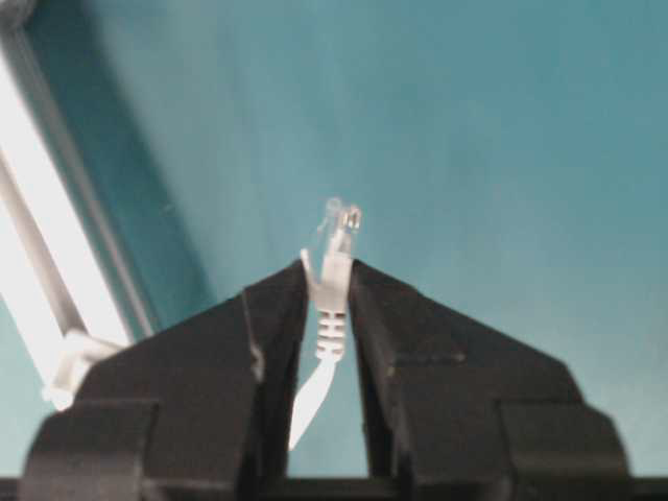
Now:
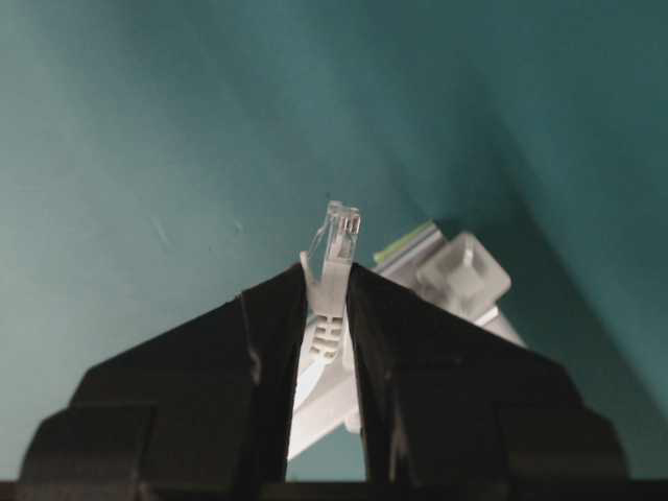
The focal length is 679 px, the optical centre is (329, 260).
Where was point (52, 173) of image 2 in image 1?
out of view
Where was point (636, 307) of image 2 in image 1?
out of view
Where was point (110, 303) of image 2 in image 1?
out of view
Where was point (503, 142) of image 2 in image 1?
out of view
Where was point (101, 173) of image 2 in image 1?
out of view
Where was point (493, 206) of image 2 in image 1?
out of view
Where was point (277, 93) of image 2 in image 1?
out of view
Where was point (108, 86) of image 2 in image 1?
out of view
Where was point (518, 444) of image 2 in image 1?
on the gripper
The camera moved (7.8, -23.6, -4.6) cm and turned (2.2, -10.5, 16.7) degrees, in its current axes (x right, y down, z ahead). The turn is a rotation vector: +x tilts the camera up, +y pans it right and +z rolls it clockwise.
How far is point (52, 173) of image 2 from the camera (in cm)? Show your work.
Same point in image 1: out of view, so can't triangulate
Depth by eye ≈ 23.5 cm
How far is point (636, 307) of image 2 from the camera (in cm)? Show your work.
Same point in image 1: out of view, so can't triangulate
Depth by eye ≈ 22.3 cm
